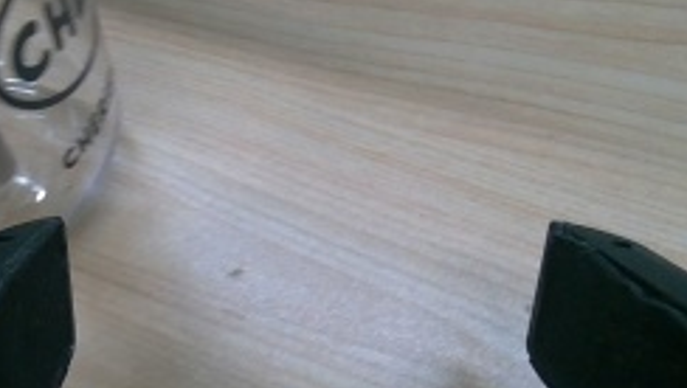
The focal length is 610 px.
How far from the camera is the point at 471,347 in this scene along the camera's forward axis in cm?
12.2

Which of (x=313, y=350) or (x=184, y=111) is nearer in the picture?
(x=313, y=350)

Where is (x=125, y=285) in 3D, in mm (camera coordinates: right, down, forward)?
(-46, 19, 122)

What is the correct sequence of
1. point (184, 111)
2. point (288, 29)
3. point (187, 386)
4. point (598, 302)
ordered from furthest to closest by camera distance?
1. point (288, 29)
2. point (184, 111)
3. point (187, 386)
4. point (598, 302)

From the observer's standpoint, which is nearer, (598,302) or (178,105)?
(598,302)

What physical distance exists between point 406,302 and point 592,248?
46mm

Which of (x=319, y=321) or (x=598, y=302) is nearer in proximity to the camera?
(x=598, y=302)

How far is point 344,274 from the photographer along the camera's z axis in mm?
129

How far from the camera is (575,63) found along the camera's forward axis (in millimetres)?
172

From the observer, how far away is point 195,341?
4.60 inches

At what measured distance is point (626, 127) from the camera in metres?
0.160

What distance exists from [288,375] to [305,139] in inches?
2.33

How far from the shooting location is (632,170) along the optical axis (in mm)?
152

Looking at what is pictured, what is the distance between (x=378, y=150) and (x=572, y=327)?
0.071 metres

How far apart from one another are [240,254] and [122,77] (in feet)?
0.210

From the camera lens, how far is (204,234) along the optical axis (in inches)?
5.18

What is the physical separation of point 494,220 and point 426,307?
27 millimetres

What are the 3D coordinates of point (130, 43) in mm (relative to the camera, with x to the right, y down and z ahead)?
(-59, -42, 166)

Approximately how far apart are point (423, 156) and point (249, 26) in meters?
0.063

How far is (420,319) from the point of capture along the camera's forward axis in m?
0.124

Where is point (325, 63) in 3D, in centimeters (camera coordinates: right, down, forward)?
(-0.5, -3.5, 16.6)

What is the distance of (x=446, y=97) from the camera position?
16.1 cm

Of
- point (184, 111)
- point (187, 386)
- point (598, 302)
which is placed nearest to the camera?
point (598, 302)
